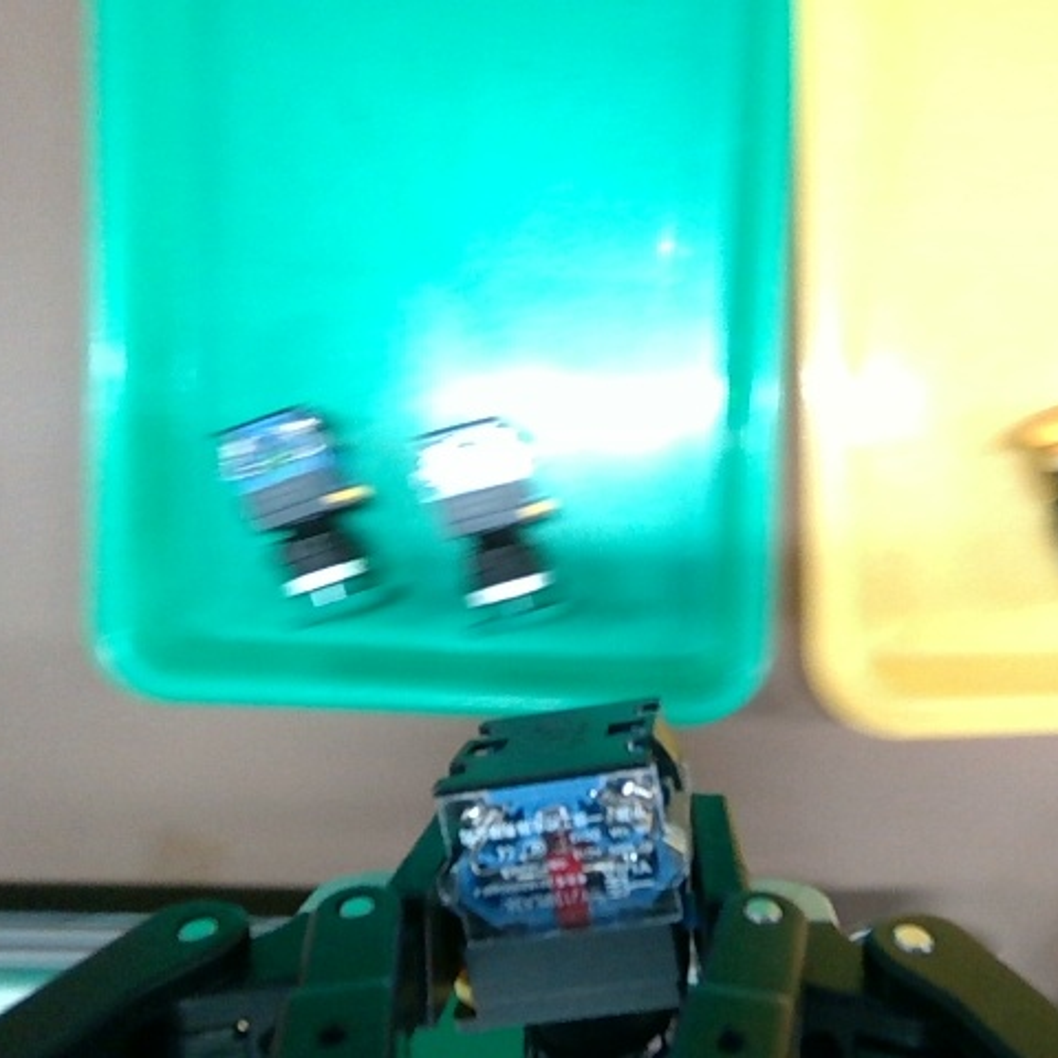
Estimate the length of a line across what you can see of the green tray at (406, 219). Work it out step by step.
Real size ≈ 25.3 cm
Opposite edges: (89, 353), (779, 362)
Size in pixels = sqrt((779 - 89)^2 + (362 - 353)^2) = 690 px
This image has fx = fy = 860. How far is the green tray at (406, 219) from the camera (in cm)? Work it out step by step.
Distance = focal length * real size / size in pixels = 860 * 25.3 / 690 = 31.5 cm
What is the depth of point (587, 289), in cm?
33.2
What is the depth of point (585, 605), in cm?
33.9
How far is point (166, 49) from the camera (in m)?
0.32
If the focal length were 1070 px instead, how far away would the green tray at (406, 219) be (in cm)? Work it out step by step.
Distance = focal length * real size / size in pixels = 1070 * 25.3 / 690 = 39.2 cm
